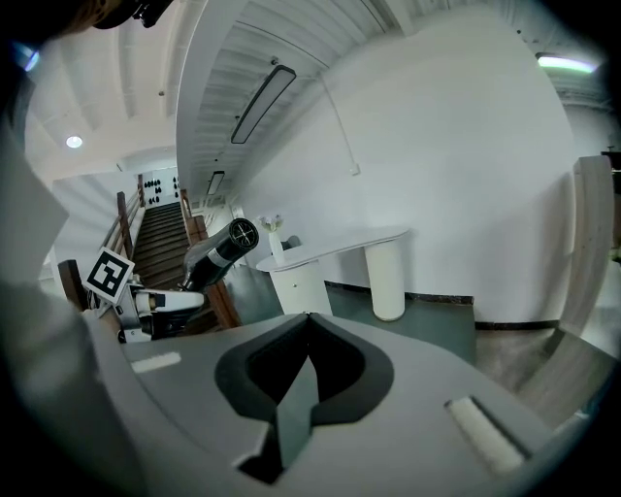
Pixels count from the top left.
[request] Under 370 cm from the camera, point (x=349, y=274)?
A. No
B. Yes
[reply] B
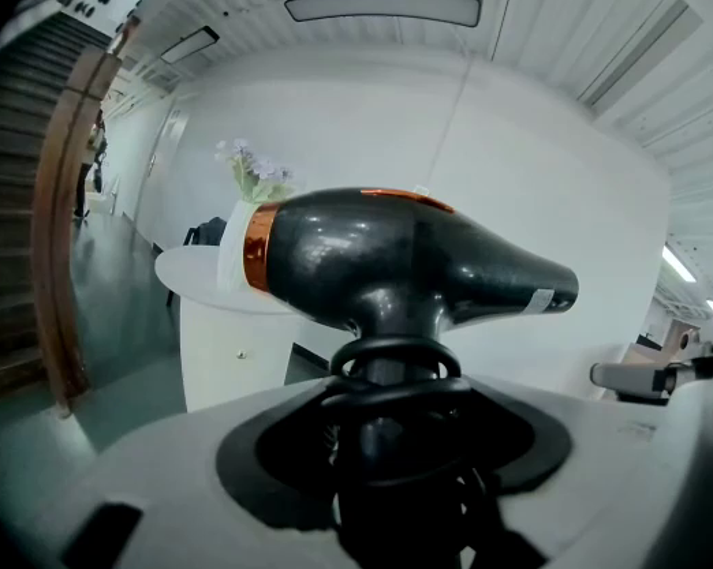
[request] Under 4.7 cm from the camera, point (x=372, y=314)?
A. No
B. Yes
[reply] A
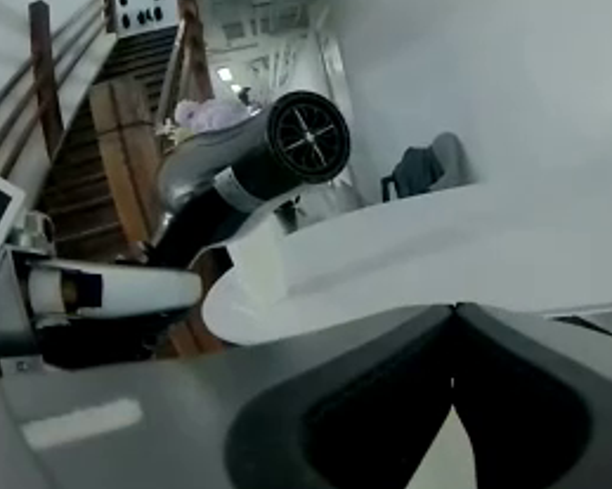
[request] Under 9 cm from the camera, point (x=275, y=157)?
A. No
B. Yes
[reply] A
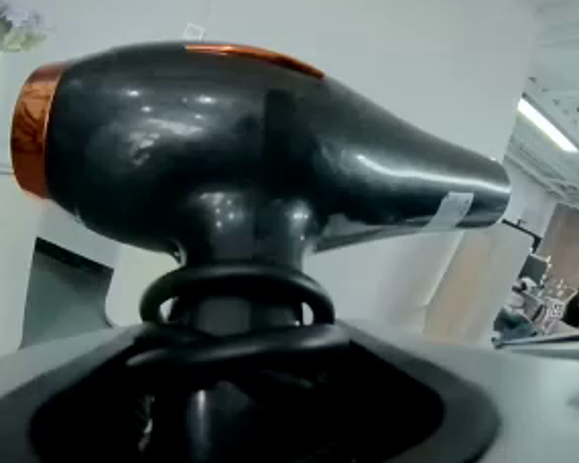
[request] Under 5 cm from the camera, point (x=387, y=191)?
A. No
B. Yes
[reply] A
